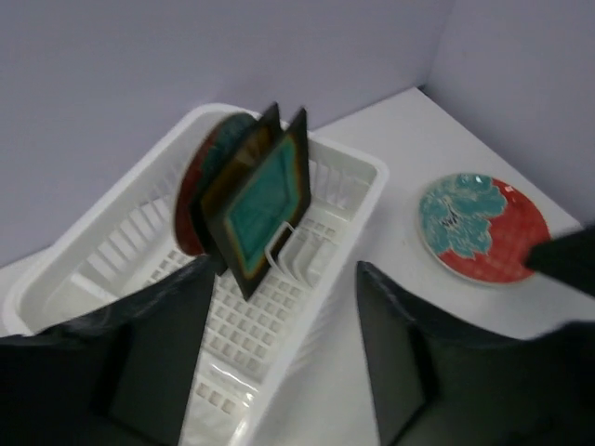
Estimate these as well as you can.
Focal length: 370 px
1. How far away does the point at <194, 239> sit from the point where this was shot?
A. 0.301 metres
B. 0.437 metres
B
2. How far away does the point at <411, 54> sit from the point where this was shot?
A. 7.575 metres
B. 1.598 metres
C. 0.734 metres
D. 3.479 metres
C
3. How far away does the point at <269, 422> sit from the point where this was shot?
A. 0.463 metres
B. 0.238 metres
A
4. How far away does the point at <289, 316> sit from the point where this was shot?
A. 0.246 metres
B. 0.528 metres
B
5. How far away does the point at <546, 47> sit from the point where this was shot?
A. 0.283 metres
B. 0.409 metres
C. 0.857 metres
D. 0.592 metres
D
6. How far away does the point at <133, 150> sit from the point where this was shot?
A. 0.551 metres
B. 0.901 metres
A
